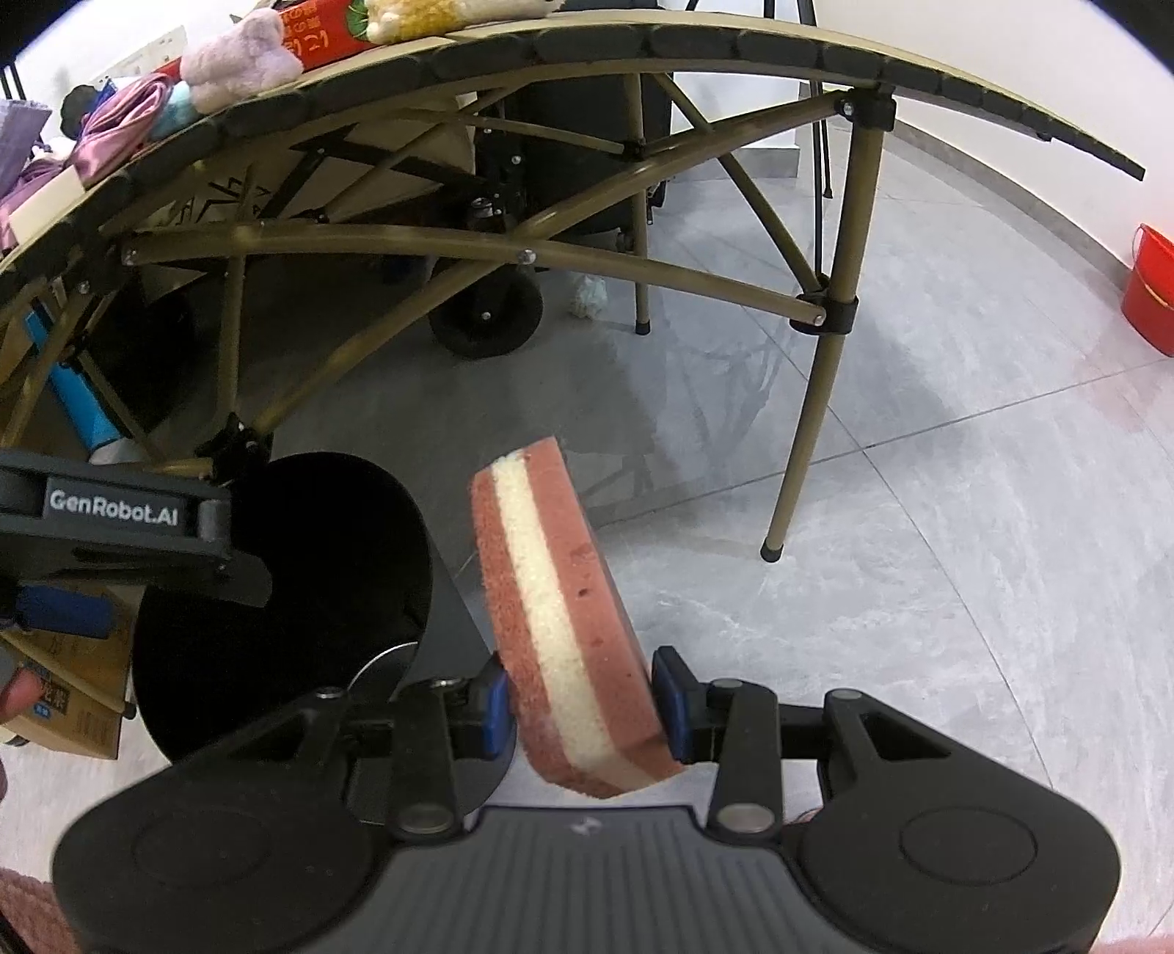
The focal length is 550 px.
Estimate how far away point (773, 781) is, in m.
0.062
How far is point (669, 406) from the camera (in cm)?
70.9
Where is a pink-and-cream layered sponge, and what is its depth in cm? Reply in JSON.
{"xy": [565, 616], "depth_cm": 12.4}
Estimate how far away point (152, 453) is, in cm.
67.1
